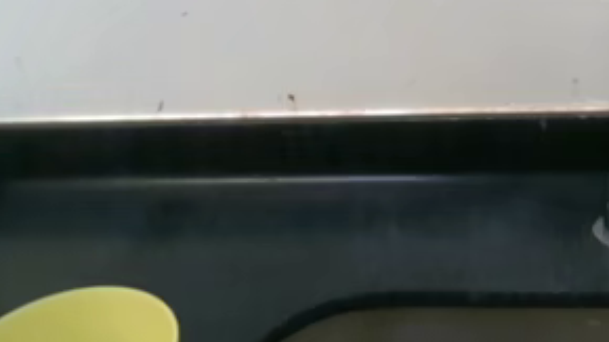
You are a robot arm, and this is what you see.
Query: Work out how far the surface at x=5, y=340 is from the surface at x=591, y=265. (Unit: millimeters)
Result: About 300 millimeters
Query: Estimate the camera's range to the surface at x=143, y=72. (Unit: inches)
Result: About 20.2 inches
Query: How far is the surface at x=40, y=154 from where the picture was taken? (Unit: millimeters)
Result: About 533 millimeters
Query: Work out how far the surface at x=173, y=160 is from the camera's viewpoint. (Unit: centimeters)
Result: About 52.3 centimeters
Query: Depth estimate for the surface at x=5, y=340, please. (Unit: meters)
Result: About 0.252 meters
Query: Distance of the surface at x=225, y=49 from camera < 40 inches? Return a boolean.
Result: True
